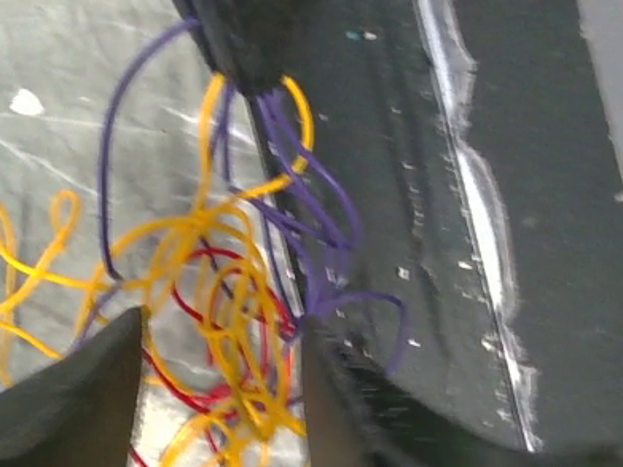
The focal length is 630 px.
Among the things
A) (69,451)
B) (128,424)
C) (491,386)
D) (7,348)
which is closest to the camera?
(69,451)

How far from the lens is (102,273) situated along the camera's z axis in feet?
0.677

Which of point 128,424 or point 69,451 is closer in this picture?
point 69,451

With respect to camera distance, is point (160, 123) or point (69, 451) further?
point (160, 123)

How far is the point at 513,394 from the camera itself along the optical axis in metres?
0.221

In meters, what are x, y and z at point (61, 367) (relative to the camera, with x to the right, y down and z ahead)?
(-0.042, 0.023, 0.101)

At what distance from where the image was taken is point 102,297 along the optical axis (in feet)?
0.677

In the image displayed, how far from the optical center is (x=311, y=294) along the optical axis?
0.215m

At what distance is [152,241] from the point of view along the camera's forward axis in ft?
0.684

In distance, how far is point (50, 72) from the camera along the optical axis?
0.204 meters

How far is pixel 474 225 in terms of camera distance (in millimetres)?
220

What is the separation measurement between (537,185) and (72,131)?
159 millimetres

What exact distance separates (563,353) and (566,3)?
11.9 centimetres

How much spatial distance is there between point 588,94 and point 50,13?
18.6cm

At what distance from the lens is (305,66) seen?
21.5cm

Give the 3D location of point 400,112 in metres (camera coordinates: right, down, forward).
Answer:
(0.030, -0.041, 0.218)

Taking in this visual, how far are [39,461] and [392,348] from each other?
0.538 feet

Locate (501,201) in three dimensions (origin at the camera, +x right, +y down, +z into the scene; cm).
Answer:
(6.4, -1.1, 22.0)

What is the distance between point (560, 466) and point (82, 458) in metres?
0.068

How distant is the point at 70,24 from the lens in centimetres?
20.5

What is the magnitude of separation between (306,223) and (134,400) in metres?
0.108

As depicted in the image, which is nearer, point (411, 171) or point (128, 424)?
point (128, 424)

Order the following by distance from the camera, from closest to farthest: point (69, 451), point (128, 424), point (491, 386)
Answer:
point (69, 451) → point (128, 424) → point (491, 386)
